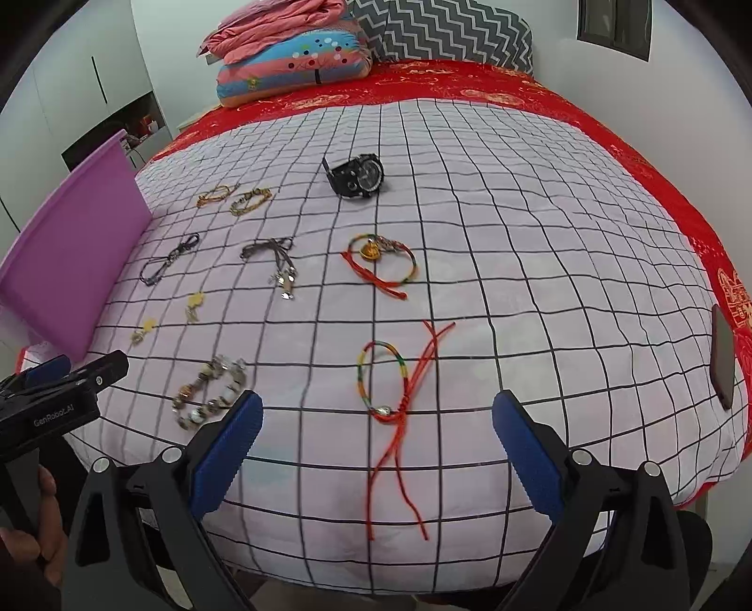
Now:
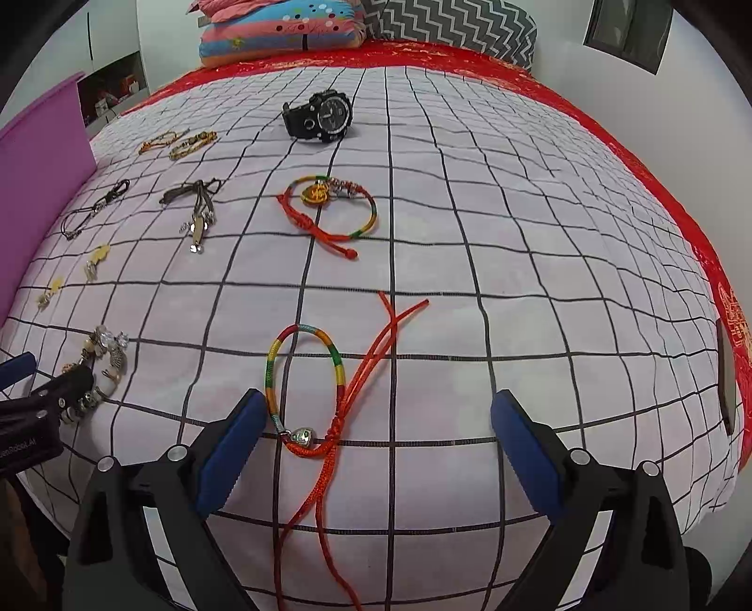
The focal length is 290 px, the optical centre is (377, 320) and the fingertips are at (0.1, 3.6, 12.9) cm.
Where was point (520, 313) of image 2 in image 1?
[518, 325]
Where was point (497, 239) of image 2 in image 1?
[502, 272]
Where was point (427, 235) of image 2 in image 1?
[452, 276]
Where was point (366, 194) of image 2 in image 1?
[407, 249]
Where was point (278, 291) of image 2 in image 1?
[358, 326]
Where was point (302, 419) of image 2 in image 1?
[382, 400]
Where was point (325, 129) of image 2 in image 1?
[365, 188]
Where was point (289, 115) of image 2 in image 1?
[334, 178]
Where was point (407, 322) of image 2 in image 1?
[443, 337]
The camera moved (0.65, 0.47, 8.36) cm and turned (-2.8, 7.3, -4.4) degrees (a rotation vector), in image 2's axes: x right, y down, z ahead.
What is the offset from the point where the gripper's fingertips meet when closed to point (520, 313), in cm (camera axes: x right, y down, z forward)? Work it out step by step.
In image 1: (518, 325)
Lens distortion: small
Corrected for the turn = (518, 325) rotated by (2.8, -7.3, 4.4) degrees = (475, 320)
Shift in x = 475 - 520 = -45 px
Pixels from centre = 475 - 377 = 98 px
Depth = (focal length * move right - pixels from centre * move ahead) / shift = (290 * 0.65 - 98 * 8.36) / (-45) = (188.5 - 819.28) / (-45) = -630.78 / (-45) = 14.0 cm
Right of the camera: about 7.6 cm
Down from the camera: about -0.4 cm
From the fingertips = (right, down, depth) - fingertips = (7.6, -0.4, 14.0) - (0.1, 3.6, 12.9) = (7.5, -4.0, 1.1) cm
Between the fingers? no
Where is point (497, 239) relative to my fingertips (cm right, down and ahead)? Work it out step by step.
In image 1: (502, 272)
Lens distortion: small
Corrected for the turn = (502, 272) rotated by (2.8, -7.3, 4.4) degrees = (465, 268)
Shift in x = 465 - 497 = -32 px
Pixels from centre = 465 - 377 = 88 px
Depth = (focal length * move right - pixels from centre * move ahead) / shift = (290 * 0.65 - 88 * 8.36) / (-32) = (188.5 - 735.68) / (-32) = -547.18 / (-32) = 17.1 cm
Right of the camera: about 7.7 cm
Down from the camera: about -5.2 cm
From the fingertips = (right, down, depth) - fingertips = (7.7, -5.2, 17.1) - (0.1, 3.6, 12.9) = (7.6, -8.8, 4.2) cm
Between the fingers? no
